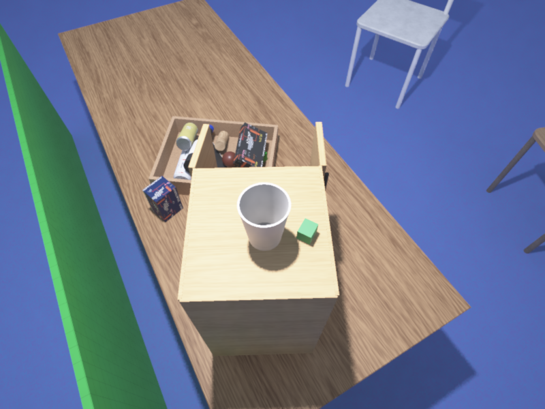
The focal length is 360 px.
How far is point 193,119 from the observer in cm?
135.5

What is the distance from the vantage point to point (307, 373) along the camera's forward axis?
0.945 m

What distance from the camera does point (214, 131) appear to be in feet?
4.561

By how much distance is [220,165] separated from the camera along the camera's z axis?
1.315 meters

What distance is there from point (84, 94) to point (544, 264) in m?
2.294

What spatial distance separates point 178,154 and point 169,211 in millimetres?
276

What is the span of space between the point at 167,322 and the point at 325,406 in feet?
2.485

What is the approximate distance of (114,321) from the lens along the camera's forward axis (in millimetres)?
1258

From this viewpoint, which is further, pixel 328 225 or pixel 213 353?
pixel 213 353

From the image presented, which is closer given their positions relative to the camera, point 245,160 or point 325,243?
point 325,243

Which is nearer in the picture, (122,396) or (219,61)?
(122,396)

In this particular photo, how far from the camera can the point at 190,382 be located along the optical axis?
4.894 feet

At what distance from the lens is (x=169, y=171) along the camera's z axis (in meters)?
1.310

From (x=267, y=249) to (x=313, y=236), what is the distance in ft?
0.281

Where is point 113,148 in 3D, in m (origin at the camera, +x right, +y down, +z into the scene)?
(-0.602, -0.210, 1.372)

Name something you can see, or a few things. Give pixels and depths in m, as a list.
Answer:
- box [250,146]: 1.252 m
- cylinder [221,140]: 1.309 m
- cup [263,212]: 0.657 m
- ball [228,159]: 1.273 m

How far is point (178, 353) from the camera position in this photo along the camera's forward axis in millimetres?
1553

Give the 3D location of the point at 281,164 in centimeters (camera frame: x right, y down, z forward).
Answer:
(3.1, -14.7, 133.5)
